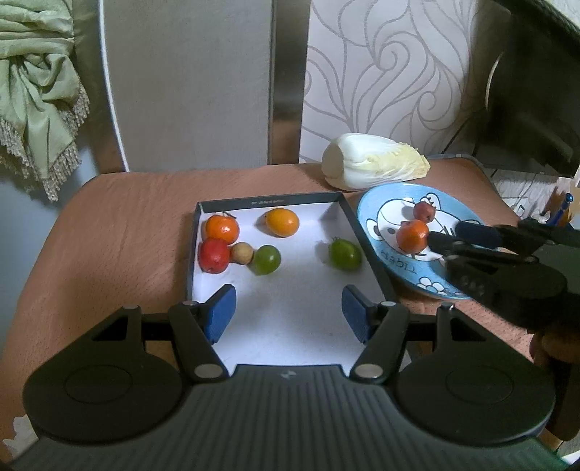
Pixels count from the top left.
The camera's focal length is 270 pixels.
**Question:** Is a rightward sweep from the image centre the one that risks meeting the small red fruit at column 423, row 212?
**Answer:** yes

**Question:** Where should a robot be, right or left of the small red fruit at column 423, row 212, to pull it away from the side edge of the picture it's nearest?
**Answer:** left

